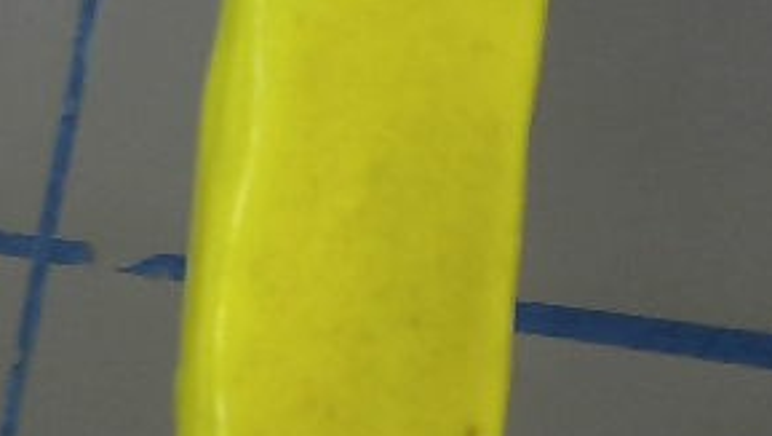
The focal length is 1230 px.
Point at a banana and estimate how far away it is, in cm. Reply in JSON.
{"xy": [380, 36], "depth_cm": 10.7}
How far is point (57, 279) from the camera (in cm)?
50.2
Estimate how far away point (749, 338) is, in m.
0.351
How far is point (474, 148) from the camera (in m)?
0.108
